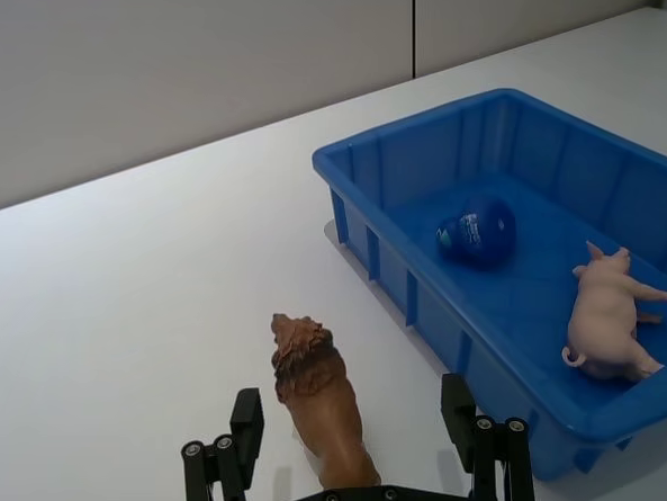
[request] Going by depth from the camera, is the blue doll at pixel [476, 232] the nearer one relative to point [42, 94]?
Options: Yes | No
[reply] Yes
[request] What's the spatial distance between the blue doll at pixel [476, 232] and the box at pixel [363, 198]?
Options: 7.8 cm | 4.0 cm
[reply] 7.8 cm
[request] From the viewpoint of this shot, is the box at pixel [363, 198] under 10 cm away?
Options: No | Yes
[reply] No
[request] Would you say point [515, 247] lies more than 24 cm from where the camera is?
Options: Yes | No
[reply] Yes
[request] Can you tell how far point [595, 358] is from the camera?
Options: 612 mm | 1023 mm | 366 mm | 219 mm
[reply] 219 mm
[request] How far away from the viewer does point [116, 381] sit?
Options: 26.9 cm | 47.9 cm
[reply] 26.9 cm
